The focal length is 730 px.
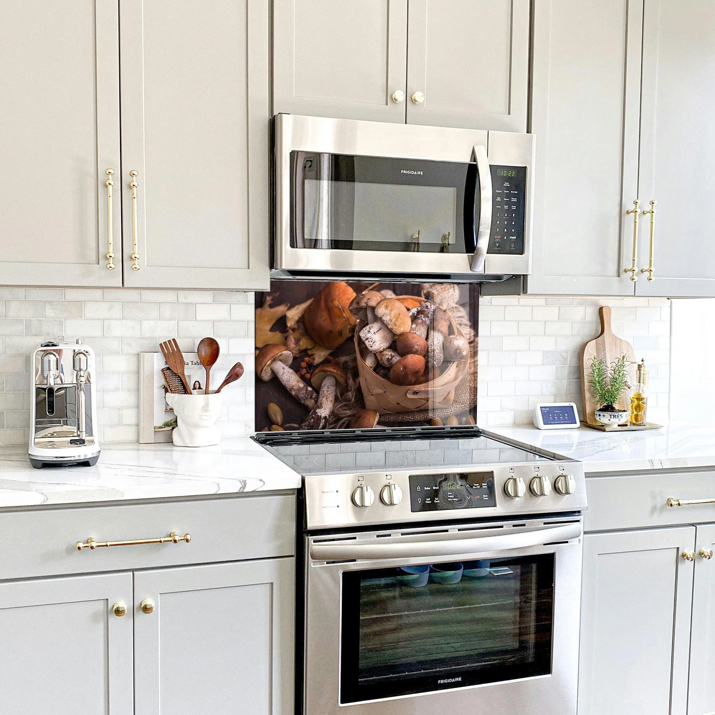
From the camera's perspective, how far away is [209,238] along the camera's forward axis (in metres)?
2.05

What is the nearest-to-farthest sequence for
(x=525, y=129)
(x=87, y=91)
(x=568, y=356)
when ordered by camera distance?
(x=87, y=91)
(x=525, y=129)
(x=568, y=356)

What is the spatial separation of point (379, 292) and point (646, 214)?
934 millimetres

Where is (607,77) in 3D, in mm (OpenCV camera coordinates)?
(819, -918, 2395)

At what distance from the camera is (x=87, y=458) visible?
1.94 metres

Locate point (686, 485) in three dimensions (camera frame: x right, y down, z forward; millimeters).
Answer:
(1001, 389, 2221)

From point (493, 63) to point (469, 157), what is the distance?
325 mm

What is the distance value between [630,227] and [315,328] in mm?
1110

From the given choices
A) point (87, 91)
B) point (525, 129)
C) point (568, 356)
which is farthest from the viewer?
point (568, 356)

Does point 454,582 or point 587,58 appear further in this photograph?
point 587,58

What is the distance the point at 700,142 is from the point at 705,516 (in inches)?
49.3

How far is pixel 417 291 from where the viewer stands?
2.59 metres

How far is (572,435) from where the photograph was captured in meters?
2.59

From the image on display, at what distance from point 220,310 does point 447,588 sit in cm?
113

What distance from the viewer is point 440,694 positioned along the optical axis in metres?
1.97

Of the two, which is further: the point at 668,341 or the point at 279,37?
the point at 668,341

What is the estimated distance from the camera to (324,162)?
210cm

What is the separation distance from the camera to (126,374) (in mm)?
2328

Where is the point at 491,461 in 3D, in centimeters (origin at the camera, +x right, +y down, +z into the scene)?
(38, 30, 208)

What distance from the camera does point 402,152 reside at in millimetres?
2166

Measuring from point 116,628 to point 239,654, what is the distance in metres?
0.31

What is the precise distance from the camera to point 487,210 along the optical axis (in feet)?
7.23
